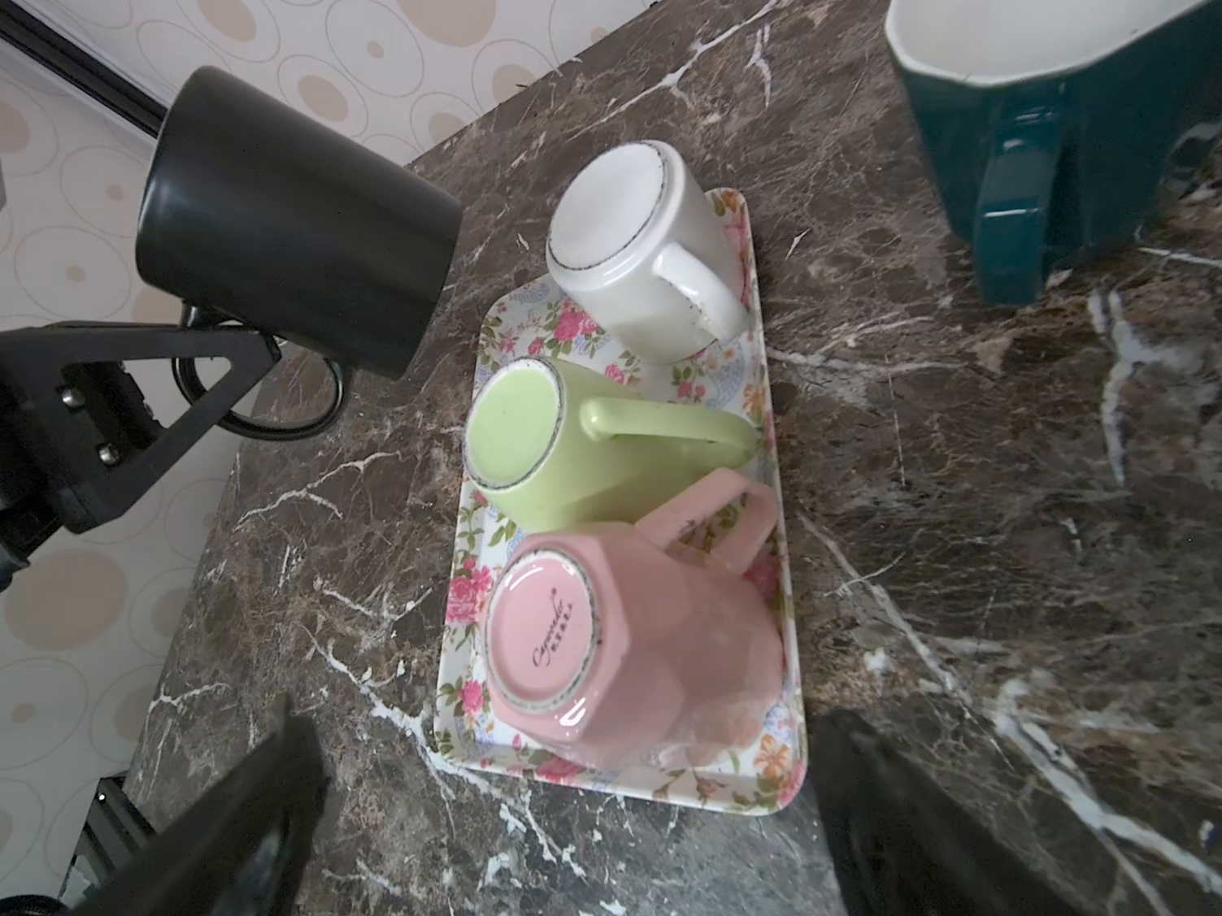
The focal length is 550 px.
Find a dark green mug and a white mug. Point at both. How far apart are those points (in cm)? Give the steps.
Dark green mug: pixel (1063, 64), depth ≈ 13.6 cm
White mug: pixel (640, 254), depth ≈ 25.1 cm
Offset in the image plane ≈ 9.1 cm
Depth offset = 25.1 - 13.6 = 11.5 cm
Distance = sqrt(offset in the image plane^2 + depth offset^2) = sqrt(9.1^2 + 11.5^2) = 14.7 cm
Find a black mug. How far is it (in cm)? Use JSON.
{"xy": [298, 240], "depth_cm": 19.1}
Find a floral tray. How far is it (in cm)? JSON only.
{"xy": [748, 783], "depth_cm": 22.0}
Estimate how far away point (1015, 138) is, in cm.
15.0
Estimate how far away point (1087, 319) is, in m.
0.207
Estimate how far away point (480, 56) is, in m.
0.575
